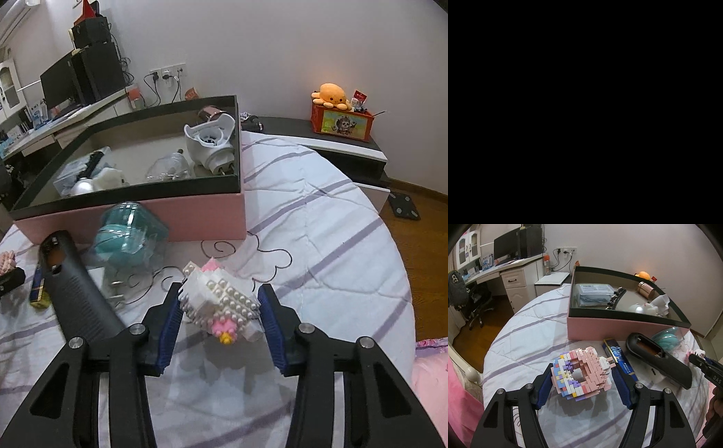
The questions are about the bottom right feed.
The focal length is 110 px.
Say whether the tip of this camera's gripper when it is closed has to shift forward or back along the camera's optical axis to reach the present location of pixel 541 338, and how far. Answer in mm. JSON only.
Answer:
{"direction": "forward", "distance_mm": 32}

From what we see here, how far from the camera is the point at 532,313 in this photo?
0.201m

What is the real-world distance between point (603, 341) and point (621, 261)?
128.3 centimetres

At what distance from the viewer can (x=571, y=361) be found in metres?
0.103

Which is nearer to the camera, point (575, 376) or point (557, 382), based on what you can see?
point (557, 382)

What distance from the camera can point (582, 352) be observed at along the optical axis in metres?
0.106

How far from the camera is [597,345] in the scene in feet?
0.541

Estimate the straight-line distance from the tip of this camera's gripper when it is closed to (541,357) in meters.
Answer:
0.061

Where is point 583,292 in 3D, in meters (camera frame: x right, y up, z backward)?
(0.001, 0.090, -0.200)

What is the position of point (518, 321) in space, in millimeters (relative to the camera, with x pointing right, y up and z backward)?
(-132, 34, -185)

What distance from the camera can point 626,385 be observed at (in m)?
0.077

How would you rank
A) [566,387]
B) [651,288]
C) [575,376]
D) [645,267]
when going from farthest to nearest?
[645,267] → [651,288] → [575,376] → [566,387]

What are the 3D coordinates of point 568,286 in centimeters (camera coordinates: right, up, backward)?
(-4.4, 15.3, -29.3)

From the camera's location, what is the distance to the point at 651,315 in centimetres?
13.6

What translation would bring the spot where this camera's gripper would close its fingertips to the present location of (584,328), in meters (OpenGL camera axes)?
(0.002, 0.047, -0.019)

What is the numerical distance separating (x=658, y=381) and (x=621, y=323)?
0.359 ft

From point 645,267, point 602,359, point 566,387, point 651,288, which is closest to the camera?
point 566,387

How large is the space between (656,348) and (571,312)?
13.5 centimetres

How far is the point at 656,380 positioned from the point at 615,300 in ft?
0.535

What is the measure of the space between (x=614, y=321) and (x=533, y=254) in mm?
1196

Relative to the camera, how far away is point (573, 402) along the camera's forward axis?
10.8 centimetres

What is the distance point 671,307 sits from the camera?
0.709 feet

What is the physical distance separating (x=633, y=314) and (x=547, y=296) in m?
0.210

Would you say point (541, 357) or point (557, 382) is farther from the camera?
point (541, 357)

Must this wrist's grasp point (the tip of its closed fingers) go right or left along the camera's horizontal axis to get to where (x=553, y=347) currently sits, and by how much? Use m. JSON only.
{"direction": "left", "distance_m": 0.044}

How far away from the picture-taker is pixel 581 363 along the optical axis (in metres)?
0.100

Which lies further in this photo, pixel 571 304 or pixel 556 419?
pixel 571 304
